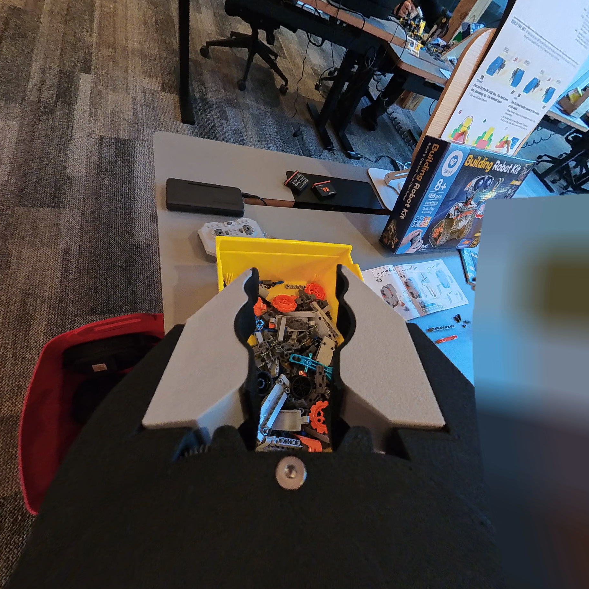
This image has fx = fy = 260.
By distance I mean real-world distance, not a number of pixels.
[request] Report the point-to-point distance between point (311,84) and point (401,41).
[reply] 1.29 metres
[request] What's the spatial distance between point (20,448) and point (231,151)?
[reply] 0.79 metres
[request] Estimate depth: point (401,41).
[reply] 1.38 metres
[request] I need to know if point (334,59) is closer than 1 metre to the camera.
[reply] no
[request] Estimate depth: point (20,448).
[reply] 0.57 metres
